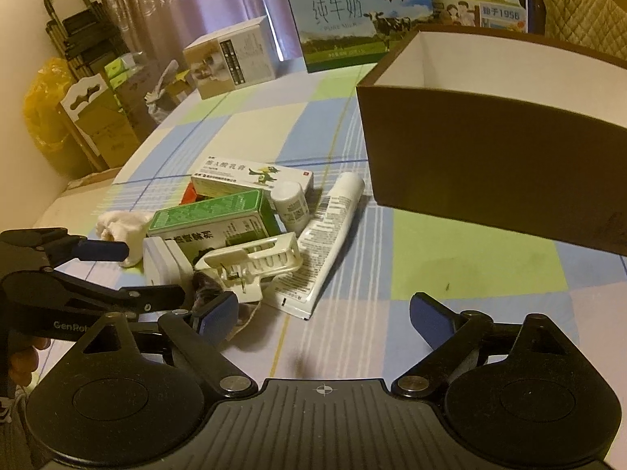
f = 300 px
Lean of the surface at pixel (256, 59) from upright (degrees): 1
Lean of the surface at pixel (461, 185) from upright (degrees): 1
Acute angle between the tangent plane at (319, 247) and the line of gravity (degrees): 75
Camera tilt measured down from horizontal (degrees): 47
